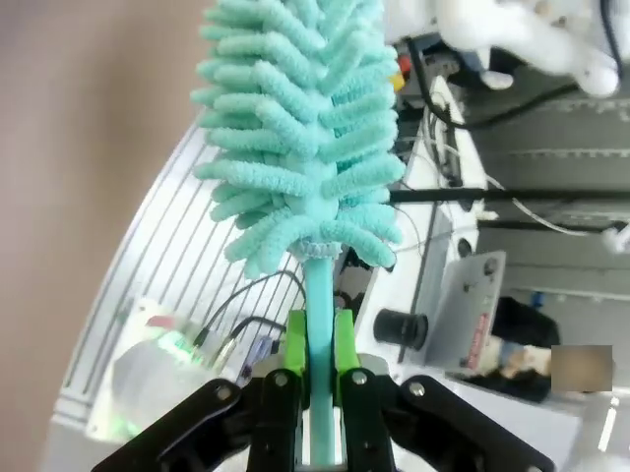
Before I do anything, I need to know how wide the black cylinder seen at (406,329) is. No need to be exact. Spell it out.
seven centimetres
